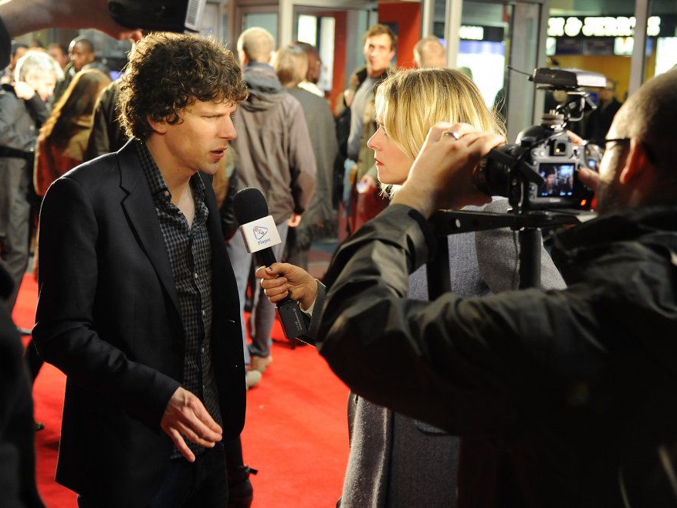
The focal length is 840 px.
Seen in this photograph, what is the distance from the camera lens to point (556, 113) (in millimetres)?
1444

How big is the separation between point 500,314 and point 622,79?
851 cm

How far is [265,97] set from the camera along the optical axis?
5.24 metres

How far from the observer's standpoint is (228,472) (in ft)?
10.8

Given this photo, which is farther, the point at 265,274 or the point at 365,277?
the point at 265,274

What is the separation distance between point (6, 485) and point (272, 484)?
303 centimetres

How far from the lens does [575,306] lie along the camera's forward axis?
3.45 ft

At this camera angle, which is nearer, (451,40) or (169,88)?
(169,88)

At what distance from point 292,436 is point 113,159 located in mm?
2557

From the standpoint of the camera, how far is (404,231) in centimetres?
120

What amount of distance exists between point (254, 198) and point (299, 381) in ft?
9.84

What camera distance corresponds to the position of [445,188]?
1275 millimetres

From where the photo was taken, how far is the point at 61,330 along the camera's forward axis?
196 centimetres

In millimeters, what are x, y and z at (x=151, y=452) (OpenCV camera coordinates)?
(-464, 492, 2089)

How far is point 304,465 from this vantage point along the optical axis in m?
4.04

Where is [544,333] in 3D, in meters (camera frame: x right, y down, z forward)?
(0.26, 0.10, 1.04)

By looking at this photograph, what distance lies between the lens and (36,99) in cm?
652

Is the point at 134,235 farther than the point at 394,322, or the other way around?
the point at 134,235

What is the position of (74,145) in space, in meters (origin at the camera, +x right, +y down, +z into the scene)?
(-1.55, -0.64, 4.94)

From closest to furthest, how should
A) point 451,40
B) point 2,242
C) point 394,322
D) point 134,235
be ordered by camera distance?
point 394,322, point 134,235, point 2,242, point 451,40

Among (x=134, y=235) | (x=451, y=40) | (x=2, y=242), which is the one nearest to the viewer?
(x=134, y=235)

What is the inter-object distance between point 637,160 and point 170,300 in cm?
128

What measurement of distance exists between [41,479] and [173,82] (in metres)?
2.35
